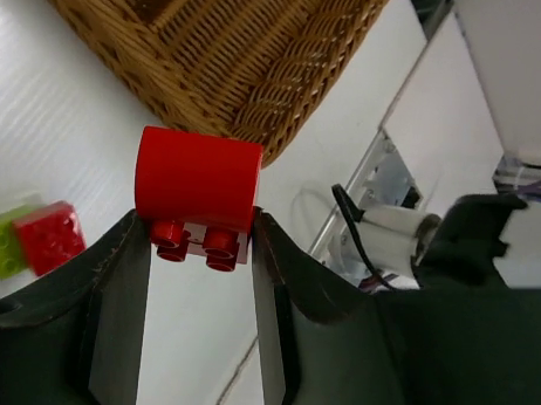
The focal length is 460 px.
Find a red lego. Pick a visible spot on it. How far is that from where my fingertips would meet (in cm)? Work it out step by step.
Where the fingertips would meet: pixel (201, 219), depth ≈ 14.9 cm
Red lego: pixel (49, 234), depth ≈ 25.4 cm
Ahead = object depth - fingertip depth = 25.4 - 14.9 = 10.5 cm
Right of the fingertips ≈ -8.9 cm
Down from the fingertips ≈ 2.2 cm
Total distance = sqrt(ahead^2 + right^2 + down^2) = sqrt(10.5^2 + (-8.9)^2 + 2.2^2) = 13.9 cm
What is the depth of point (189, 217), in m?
0.12
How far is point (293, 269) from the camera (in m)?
0.09
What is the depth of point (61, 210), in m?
0.26
